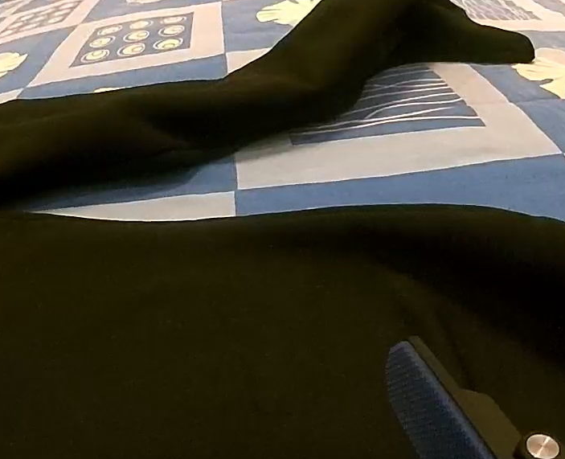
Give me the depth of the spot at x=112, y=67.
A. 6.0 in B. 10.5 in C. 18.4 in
C
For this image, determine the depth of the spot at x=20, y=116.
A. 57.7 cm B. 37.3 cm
B
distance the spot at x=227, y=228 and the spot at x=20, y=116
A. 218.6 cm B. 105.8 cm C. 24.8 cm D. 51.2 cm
C
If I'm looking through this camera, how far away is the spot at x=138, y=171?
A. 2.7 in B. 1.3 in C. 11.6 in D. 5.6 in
C
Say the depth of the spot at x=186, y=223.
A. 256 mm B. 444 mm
A
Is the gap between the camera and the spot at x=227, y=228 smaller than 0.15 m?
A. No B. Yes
A
